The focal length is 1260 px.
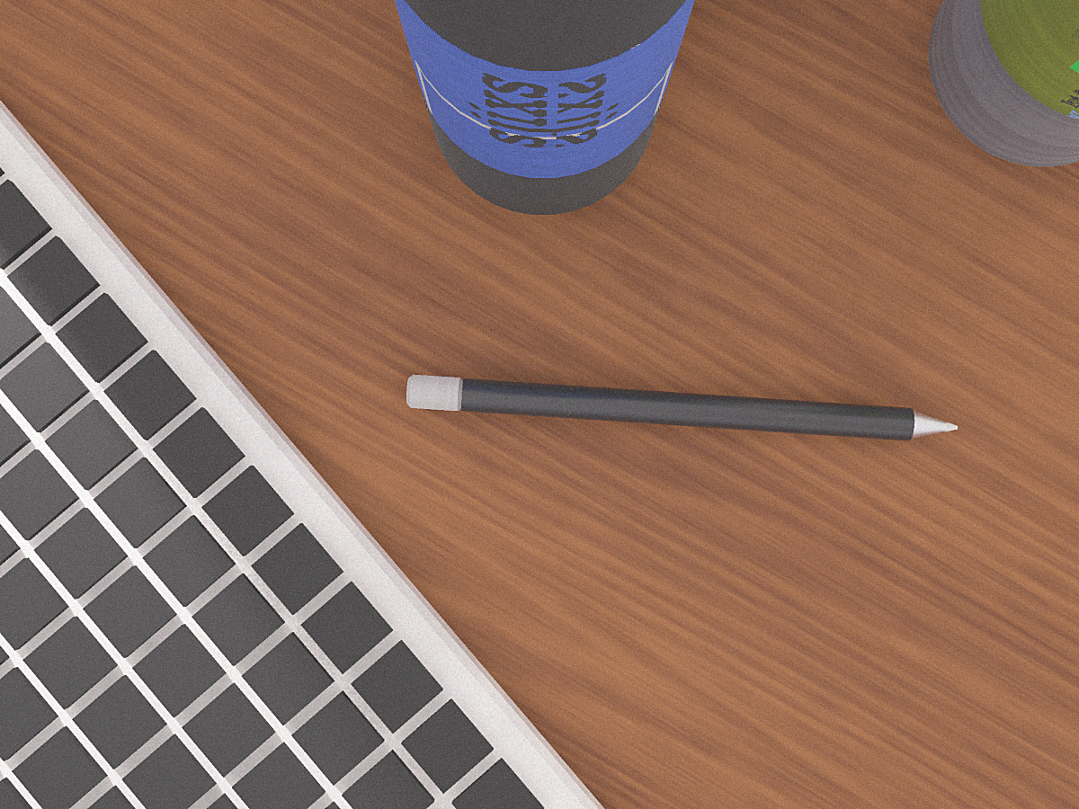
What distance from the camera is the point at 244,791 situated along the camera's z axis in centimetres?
30.7

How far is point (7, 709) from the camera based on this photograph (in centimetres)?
30.8

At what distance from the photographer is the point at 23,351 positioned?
0.32m

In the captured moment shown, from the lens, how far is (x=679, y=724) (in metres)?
0.33

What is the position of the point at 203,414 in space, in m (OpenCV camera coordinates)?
(-0.083, 0.003, 0.313)

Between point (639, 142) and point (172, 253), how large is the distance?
4.99 inches

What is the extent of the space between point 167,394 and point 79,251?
4.4 cm

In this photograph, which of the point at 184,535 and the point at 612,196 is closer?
the point at 184,535

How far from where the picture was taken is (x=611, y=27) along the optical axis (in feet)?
0.67

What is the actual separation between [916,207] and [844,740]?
0.461 feet

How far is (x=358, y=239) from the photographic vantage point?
0.33m

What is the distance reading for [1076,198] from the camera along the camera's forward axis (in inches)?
13.15

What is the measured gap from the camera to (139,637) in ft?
1.01

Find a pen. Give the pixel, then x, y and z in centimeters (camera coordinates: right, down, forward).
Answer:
(671, 408), at (3.4, 0.1, 32.2)

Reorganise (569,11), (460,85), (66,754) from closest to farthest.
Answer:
(569,11), (460,85), (66,754)

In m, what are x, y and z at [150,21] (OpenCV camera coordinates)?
(-0.104, -0.103, 0.337)

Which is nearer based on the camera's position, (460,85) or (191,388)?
(460,85)

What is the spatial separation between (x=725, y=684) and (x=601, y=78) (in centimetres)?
16.7
